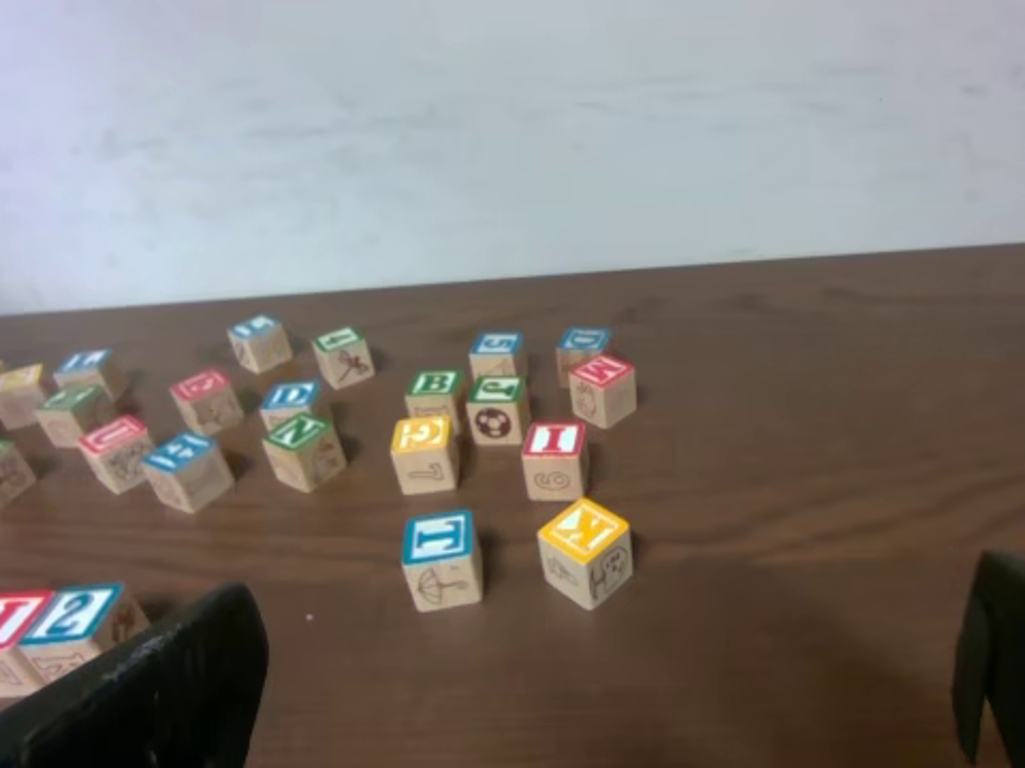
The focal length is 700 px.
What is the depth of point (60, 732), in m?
0.062
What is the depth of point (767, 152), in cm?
56.6
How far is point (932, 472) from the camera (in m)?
0.364
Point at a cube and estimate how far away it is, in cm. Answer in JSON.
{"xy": [584, 536], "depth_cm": 30.3}
